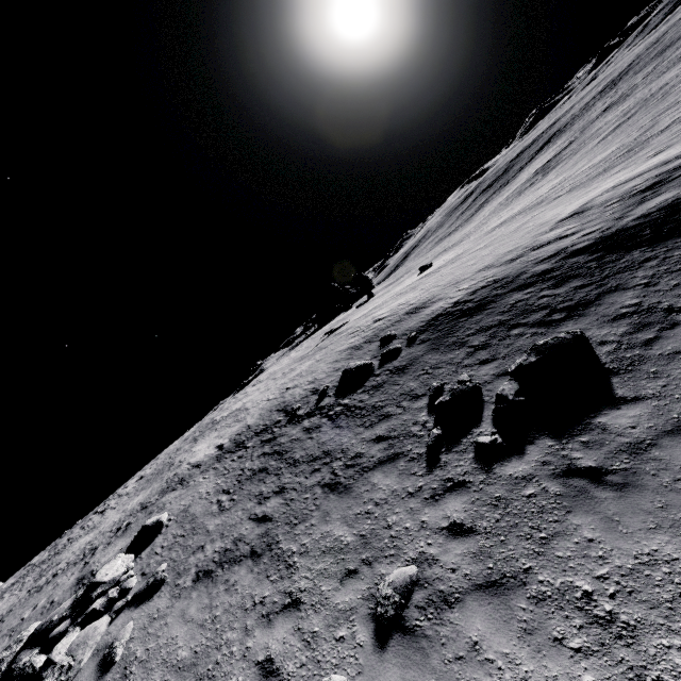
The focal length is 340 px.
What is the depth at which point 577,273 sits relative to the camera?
1214 cm

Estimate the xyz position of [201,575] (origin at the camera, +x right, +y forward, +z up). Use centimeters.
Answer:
(-381, 934, -644)

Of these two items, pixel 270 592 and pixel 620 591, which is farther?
pixel 270 592

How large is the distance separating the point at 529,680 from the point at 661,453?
4.00 metres

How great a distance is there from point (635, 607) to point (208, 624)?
8132 millimetres

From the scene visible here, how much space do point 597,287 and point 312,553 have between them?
11.3 metres

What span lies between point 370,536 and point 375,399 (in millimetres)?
5943

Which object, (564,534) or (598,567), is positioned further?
(564,534)

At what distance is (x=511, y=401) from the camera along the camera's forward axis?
8.27m

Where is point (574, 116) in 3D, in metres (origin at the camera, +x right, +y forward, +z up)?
(43.45, 63.34, 41.67)

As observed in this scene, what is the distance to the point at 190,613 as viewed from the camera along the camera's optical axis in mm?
8258

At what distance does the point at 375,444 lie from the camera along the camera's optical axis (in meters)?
10.4

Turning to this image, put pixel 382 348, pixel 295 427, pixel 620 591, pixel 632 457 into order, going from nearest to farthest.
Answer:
pixel 620 591 → pixel 632 457 → pixel 295 427 → pixel 382 348

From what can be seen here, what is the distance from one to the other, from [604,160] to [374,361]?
24.5m

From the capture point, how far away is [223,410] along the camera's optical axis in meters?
31.8

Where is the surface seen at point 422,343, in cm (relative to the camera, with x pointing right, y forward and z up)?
(360, 1486, -12)

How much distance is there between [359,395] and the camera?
14094 mm

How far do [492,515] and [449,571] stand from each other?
1.28m

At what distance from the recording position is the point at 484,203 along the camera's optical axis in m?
68.6

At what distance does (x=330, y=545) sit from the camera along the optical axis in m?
7.83

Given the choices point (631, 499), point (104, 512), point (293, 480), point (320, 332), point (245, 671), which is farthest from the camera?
point (320, 332)

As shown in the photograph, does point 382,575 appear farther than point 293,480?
No

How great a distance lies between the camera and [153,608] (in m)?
9.11
